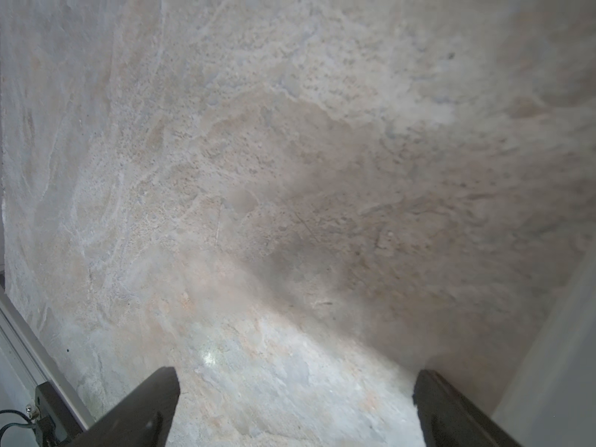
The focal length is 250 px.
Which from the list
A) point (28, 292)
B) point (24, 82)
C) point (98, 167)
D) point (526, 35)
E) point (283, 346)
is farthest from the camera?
point (28, 292)

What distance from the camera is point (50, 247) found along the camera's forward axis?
0.823 feet

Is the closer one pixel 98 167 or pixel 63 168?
pixel 98 167

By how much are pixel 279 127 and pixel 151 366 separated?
0.614 feet

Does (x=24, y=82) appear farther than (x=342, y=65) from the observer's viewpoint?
Yes

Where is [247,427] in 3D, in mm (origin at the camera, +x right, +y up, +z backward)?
(-29, -111, -141)

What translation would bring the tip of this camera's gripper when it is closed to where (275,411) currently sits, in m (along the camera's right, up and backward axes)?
(-0.011, -0.038, -0.037)

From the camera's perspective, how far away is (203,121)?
136 mm

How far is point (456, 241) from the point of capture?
0.086 metres

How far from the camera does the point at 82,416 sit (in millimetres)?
249

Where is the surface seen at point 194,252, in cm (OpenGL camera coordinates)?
(-6.2, -1.7, -14.9)

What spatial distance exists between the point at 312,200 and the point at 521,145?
0.070m

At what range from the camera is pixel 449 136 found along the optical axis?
85mm

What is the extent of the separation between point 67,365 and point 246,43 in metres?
0.345

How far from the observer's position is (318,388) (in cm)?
11.6

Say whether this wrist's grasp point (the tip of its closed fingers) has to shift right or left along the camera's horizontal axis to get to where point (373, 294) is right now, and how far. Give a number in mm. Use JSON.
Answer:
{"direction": "right", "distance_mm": 31}

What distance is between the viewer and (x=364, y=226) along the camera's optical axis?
0.100m

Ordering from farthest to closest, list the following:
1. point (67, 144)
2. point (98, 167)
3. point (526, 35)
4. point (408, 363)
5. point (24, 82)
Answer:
point (24, 82), point (67, 144), point (98, 167), point (408, 363), point (526, 35)

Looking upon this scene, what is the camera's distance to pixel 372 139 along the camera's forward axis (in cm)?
9.6

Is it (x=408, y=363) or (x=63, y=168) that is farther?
(x=63, y=168)

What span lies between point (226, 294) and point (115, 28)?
17.3 cm

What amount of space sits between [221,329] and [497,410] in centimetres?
12.8

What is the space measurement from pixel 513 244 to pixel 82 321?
32.3cm

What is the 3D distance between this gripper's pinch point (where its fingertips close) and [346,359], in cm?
2.7

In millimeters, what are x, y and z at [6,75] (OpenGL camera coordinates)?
(-296, 141, -259)

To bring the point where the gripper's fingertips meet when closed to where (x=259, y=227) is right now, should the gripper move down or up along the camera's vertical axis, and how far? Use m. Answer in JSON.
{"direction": "up", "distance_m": 0.053}

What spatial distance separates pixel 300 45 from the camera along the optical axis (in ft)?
0.350
